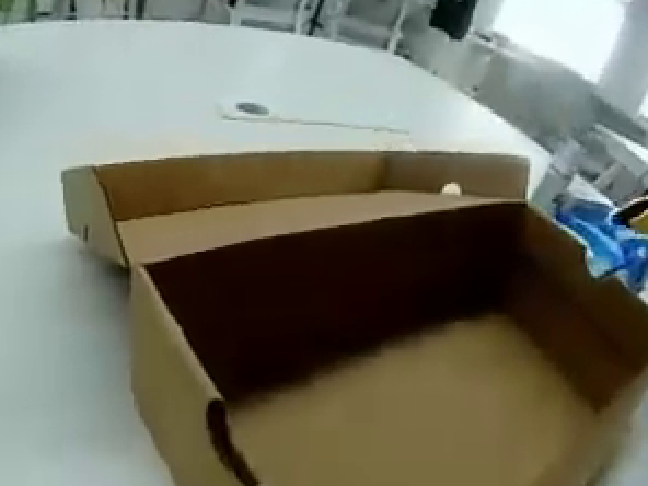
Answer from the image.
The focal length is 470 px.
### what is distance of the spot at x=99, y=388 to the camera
0.204 meters

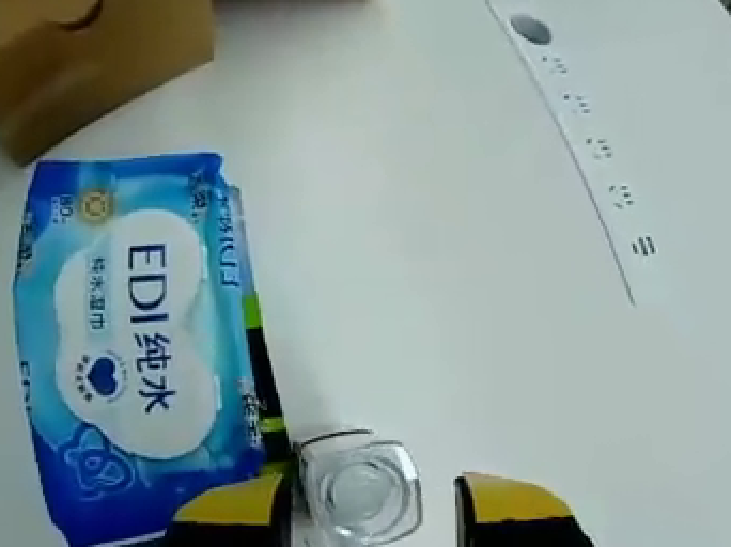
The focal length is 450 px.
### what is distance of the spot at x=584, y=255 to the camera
0.275 meters

